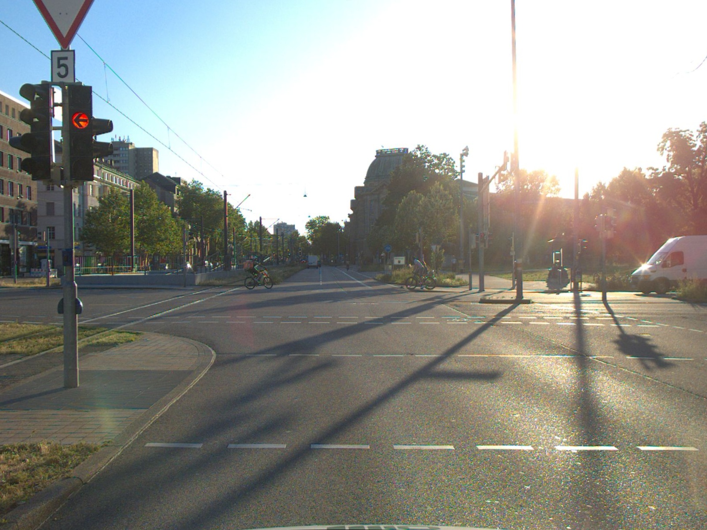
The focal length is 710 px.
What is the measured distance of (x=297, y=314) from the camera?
2061cm

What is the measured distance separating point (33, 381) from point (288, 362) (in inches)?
143

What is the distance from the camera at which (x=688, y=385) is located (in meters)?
9.20

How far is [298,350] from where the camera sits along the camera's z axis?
12.3m

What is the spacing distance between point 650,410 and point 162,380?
19.0ft

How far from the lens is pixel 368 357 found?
1159cm

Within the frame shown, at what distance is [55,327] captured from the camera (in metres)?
17.0

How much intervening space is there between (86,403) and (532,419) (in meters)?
4.71

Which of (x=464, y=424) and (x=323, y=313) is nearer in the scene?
(x=464, y=424)

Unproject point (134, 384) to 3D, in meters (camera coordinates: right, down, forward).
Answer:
(-2.76, 1.42, 8.94)

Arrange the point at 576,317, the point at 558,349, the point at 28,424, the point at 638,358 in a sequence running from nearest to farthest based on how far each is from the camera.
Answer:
the point at 28,424
the point at 638,358
the point at 558,349
the point at 576,317

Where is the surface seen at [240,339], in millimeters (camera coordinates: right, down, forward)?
(-2233, 1400, 14093)

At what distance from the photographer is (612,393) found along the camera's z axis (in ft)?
28.2

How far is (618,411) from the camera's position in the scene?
751 cm

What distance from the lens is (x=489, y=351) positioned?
12497 mm

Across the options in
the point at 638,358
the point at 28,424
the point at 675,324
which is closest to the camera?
the point at 28,424

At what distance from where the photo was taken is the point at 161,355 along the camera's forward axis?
1156 centimetres

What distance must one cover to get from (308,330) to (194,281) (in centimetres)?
2981

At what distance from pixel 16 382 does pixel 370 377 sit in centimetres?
453

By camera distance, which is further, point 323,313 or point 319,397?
point 323,313

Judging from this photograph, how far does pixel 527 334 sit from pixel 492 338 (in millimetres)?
992

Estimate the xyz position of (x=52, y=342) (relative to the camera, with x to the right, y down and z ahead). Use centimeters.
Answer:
(-590, 145, 1394)
